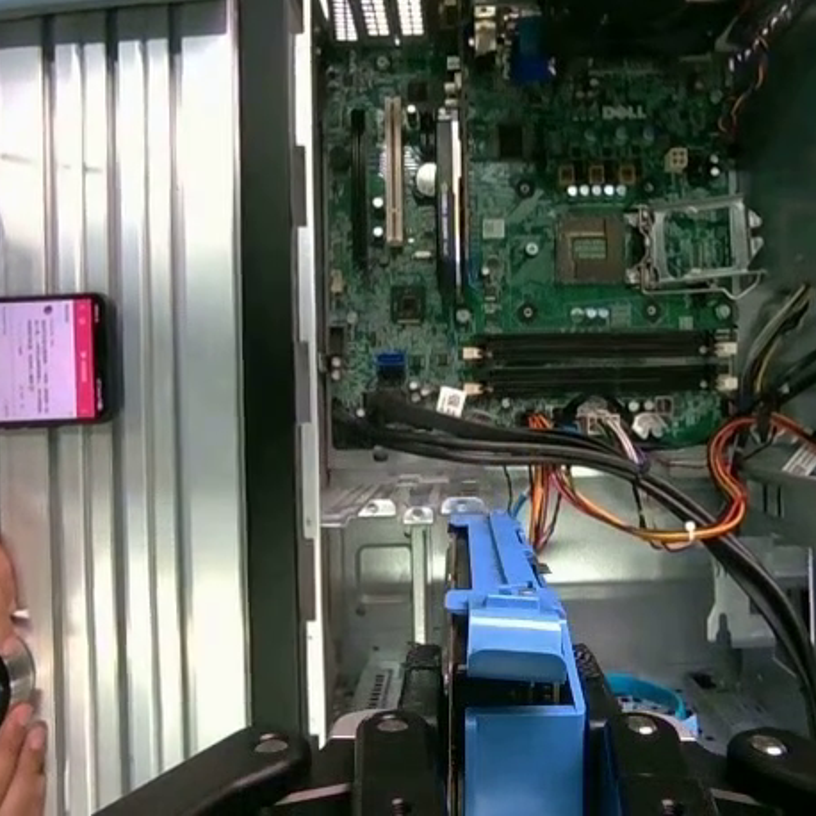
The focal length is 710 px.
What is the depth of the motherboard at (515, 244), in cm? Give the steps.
Real size: about 24.6 cm
Opposite edges: (327, 241), (749, 249)
Size in pixels = sqrt((749 - 327)^2 + (249 - 241)^2) = 422 px
Distance = focal length * real size / size in pixels = 710 * 24.6 / 422 = 41.4 cm
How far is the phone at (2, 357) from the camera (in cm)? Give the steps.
Real size: about 7.7 cm
Opposite edges: (0, 299), (6, 426)
Size in pixels = sqrt((6 - 0)^2 + (426 - 299)^2) = 127 px
Distance = focal length * real size / size in pixels = 710 * 7.7 / 127 = 43.0 cm
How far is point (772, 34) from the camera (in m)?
0.381
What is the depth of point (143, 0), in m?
0.420
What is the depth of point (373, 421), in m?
0.399
